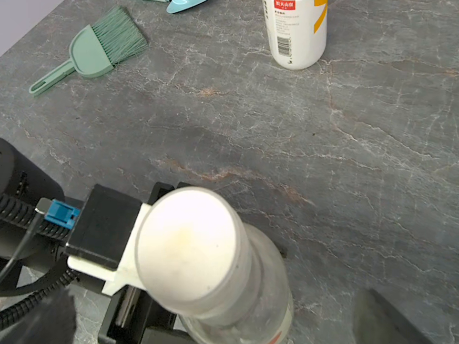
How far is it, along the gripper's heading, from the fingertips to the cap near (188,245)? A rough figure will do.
approximately 2 centimeters

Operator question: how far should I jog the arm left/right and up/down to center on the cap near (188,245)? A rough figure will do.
left: 1 centimeter, then up: 0 centimeters

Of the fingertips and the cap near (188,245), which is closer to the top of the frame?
the cap near (188,245)

